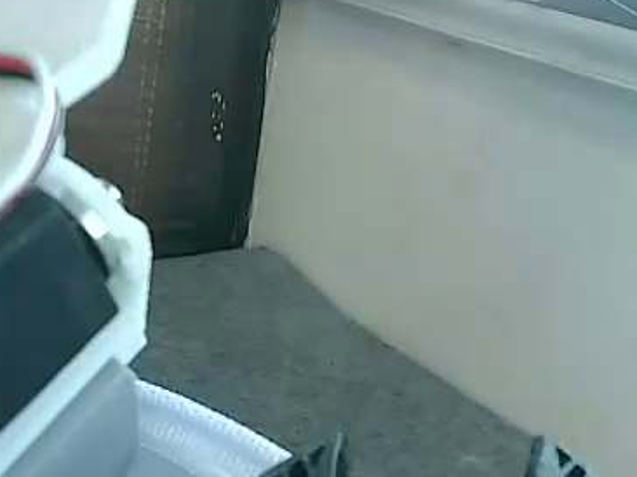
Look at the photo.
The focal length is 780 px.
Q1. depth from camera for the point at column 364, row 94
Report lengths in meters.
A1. 0.609 meters

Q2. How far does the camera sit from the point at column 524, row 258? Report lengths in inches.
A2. 19.9 inches

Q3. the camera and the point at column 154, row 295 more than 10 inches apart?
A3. Yes

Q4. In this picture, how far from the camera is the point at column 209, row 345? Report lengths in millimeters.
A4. 577 millimeters

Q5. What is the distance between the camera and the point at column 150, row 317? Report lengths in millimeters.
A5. 603 millimeters

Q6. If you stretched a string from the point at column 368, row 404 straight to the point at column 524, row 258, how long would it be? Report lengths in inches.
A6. 5.7 inches

